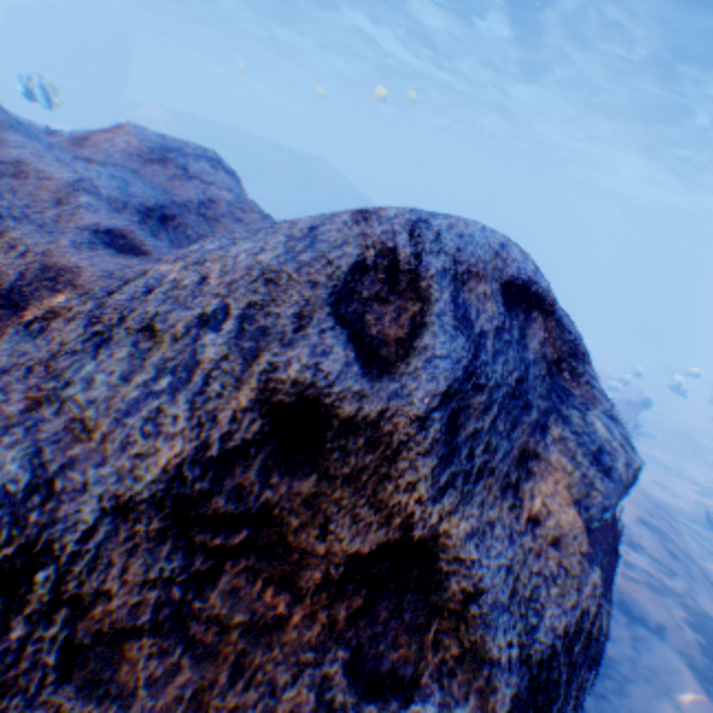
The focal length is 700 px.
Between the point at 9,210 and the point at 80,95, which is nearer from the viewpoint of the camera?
the point at 9,210

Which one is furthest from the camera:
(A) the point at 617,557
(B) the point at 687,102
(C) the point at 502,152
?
(C) the point at 502,152

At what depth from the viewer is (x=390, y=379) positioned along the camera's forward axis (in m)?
1.55

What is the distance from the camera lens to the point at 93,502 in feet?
4.69

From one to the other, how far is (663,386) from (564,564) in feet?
125

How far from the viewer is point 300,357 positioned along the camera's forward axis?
5.05 feet

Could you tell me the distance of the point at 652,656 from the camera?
4.82m

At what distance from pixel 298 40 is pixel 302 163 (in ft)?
27.0

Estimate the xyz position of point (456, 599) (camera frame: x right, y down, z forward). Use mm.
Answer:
(222, 504, 1516)

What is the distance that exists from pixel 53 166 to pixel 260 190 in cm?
3431

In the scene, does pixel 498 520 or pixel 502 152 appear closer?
pixel 498 520

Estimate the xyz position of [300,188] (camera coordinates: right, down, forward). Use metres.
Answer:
(-2.64, -8.76, 36.40)

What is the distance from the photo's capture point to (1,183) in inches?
125

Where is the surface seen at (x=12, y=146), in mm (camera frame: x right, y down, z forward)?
(-1552, -991, 3477)

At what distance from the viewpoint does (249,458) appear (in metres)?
1.53

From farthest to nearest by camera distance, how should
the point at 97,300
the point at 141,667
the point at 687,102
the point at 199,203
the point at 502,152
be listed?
the point at 502,152 > the point at 687,102 > the point at 199,203 > the point at 97,300 > the point at 141,667

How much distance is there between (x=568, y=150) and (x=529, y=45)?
19.9 meters

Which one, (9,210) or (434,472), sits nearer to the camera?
(434,472)

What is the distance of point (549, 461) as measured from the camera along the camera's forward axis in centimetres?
177

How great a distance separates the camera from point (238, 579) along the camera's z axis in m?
1.55

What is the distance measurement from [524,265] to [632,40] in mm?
25354

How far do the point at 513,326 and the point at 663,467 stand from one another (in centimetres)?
1712

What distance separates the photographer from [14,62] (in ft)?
150
